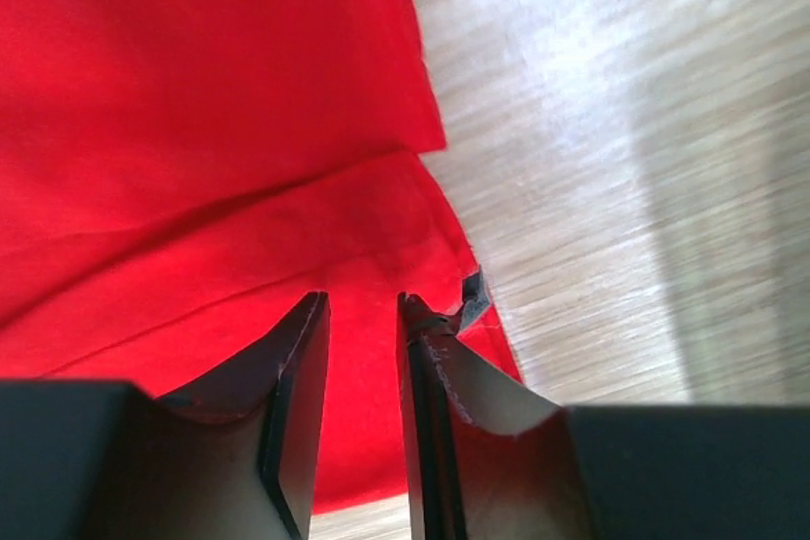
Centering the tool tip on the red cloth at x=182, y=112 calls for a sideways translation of 44 mm left.
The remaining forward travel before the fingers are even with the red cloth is 27 mm.
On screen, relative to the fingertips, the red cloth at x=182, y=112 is higher.
